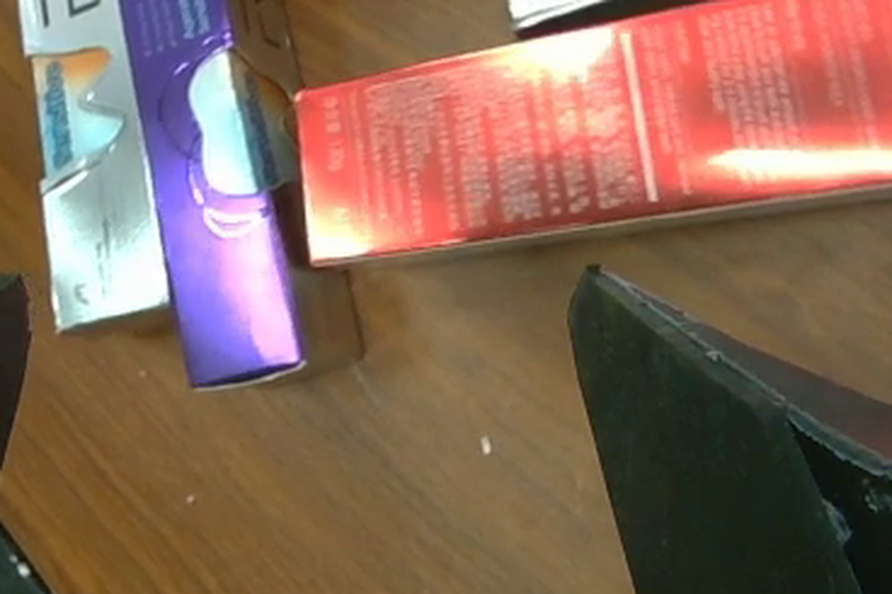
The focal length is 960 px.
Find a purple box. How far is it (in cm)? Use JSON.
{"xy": [214, 61], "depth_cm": 31.0}
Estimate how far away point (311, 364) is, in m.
0.299
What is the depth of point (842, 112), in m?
0.238
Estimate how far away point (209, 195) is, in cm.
30.3
